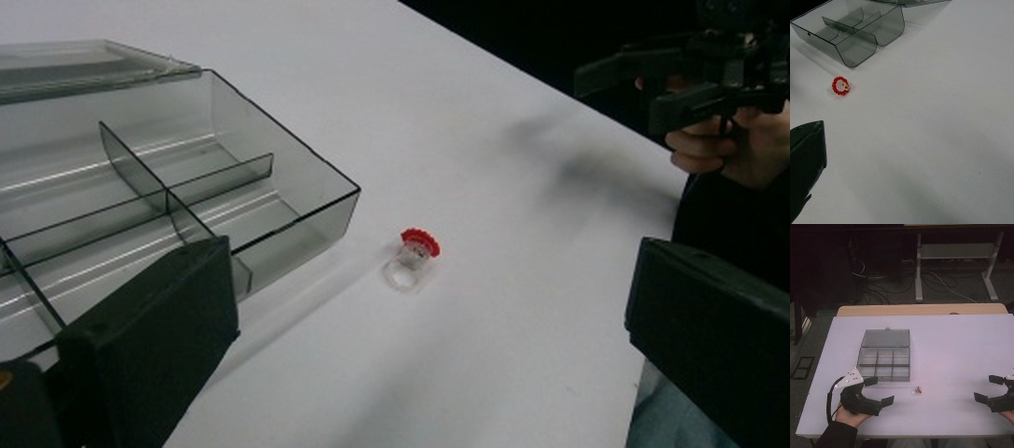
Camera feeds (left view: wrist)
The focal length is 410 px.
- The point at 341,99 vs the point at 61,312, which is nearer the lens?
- the point at 61,312
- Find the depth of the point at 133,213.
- 17.8 cm
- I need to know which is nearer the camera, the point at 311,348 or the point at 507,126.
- the point at 311,348
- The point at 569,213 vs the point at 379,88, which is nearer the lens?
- the point at 569,213
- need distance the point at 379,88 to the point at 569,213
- 20.6 cm
